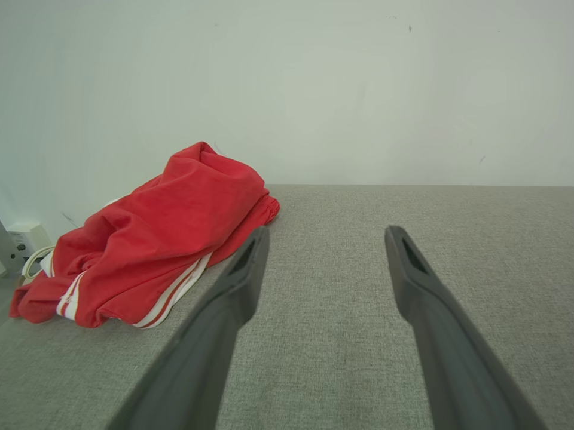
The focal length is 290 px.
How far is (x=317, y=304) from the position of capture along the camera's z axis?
238 millimetres

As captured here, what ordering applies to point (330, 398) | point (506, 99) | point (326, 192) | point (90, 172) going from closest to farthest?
point (330, 398) < point (326, 192) < point (506, 99) < point (90, 172)

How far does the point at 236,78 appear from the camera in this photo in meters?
0.57

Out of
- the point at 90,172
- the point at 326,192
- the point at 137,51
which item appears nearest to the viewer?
the point at 326,192

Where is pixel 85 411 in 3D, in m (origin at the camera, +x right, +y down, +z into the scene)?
(-0.129, 0.126, 0.198)

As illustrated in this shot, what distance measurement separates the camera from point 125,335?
0.794ft

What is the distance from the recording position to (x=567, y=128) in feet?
1.62

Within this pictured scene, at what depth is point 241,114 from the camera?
1.977ft

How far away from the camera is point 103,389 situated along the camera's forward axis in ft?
0.68

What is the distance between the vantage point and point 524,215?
1.028 ft

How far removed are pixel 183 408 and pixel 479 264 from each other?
0.895 ft

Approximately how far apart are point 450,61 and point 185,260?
545 millimetres

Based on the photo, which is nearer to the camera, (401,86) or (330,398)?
(330,398)

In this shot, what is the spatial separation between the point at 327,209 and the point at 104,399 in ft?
0.90

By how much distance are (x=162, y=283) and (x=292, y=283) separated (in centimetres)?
10.5

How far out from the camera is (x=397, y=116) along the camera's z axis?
546 mm

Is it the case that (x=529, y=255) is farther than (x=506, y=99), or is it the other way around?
(x=506, y=99)

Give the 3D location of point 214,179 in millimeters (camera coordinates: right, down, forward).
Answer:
(-66, -33, 276)

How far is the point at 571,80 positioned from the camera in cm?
45.8

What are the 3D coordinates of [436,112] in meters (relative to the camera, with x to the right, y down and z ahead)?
(0.289, -0.199, 0.529)

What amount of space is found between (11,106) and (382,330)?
2.969 ft

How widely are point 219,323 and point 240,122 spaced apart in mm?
582

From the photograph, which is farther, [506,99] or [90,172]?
[90,172]
